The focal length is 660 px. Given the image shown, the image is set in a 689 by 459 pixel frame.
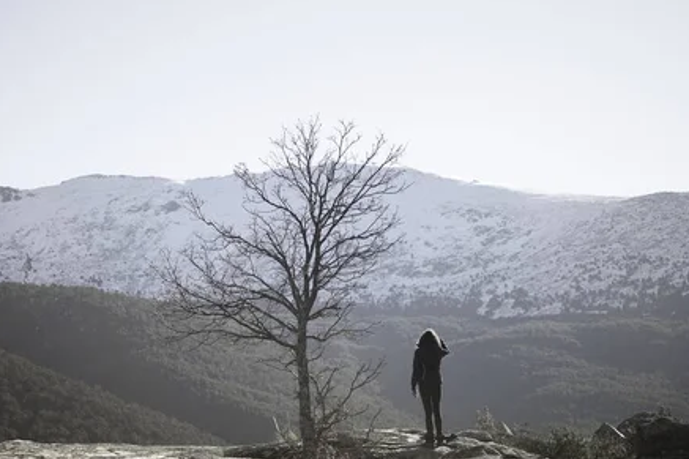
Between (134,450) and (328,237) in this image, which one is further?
(328,237)

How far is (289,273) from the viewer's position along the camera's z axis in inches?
675

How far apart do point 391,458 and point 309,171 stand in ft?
26.0

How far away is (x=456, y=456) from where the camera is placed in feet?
42.4

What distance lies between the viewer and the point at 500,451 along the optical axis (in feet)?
44.3

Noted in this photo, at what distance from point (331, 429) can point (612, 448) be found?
913 cm

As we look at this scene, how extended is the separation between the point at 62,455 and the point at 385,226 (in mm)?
12075

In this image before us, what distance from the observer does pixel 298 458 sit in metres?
13.0

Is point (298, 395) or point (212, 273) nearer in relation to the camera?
point (298, 395)

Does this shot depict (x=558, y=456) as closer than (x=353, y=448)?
No

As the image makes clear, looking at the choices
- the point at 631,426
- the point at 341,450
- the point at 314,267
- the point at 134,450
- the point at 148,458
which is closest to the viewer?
the point at 148,458

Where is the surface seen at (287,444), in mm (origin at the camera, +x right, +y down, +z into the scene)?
(-1236, 4658, 14161)

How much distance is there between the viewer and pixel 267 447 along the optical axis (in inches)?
548

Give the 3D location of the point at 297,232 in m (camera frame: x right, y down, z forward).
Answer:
(-1.27, 0.09, 17.71)

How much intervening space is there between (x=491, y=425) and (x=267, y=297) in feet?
30.3

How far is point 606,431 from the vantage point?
23.1 m

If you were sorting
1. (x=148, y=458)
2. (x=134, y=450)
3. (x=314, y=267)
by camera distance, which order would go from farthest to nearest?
(x=314, y=267)
(x=134, y=450)
(x=148, y=458)

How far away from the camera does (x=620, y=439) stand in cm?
2135

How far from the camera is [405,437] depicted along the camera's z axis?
15970 mm

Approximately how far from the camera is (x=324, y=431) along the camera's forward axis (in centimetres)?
1445

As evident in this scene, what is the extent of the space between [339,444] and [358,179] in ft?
27.3

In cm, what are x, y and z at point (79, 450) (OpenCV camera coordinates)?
(-364, 303, 878)

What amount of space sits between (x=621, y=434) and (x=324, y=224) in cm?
1260
